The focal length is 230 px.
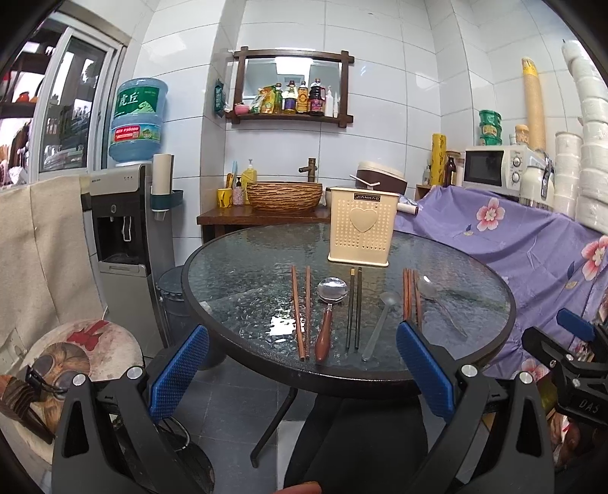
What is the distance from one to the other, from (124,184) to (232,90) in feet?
3.117

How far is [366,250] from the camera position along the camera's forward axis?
48.6 centimetres

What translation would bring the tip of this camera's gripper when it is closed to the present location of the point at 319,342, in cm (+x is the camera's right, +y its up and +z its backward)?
(1.7, -5.6, -10.2)

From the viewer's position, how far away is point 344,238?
0.488 m

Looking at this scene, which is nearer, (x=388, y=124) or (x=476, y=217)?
(x=476, y=217)

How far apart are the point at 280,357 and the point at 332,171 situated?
1.359m

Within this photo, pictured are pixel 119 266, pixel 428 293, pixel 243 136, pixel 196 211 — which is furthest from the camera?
pixel 243 136

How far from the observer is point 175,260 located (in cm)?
110.6

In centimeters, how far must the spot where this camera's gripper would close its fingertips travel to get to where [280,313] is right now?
18.6

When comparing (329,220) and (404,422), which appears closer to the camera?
(404,422)

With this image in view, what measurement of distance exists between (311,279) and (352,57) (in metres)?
1.543

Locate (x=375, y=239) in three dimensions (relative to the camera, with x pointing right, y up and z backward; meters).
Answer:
(0.151, 0.034, -0.474)

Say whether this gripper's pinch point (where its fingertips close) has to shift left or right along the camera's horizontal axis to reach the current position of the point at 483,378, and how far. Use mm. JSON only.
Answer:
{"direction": "right", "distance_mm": 63}

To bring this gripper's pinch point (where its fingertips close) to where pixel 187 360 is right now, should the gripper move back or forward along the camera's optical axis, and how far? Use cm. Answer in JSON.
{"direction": "back", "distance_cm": 4.7}

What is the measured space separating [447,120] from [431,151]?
28.9cm

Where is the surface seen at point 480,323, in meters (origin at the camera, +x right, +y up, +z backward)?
(0.273, -0.104, -0.273)

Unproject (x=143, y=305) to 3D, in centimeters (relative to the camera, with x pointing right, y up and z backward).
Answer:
(-72.4, -22.4, -85.4)

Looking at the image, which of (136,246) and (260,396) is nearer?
(136,246)

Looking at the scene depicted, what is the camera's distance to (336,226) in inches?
18.96

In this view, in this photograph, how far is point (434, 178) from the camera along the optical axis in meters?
1.271

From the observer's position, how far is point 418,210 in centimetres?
96.2

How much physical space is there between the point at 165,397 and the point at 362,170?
1.355m

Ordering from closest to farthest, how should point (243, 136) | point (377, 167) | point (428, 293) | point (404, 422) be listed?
point (404, 422) < point (428, 293) < point (377, 167) < point (243, 136)

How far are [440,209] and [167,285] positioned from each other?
138.6 centimetres

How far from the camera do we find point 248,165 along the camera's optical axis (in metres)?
1.357

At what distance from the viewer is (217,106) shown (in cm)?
96.6

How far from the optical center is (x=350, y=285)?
392 mm
